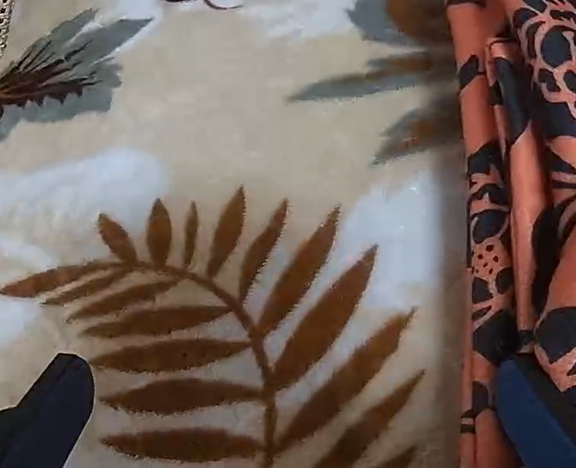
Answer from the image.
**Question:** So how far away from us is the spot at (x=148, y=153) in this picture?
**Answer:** It's 20.6 cm away.

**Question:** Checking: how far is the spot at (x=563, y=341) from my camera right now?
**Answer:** That's 8.8 cm.

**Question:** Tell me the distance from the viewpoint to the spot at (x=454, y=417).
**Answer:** 12.7 cm or so.

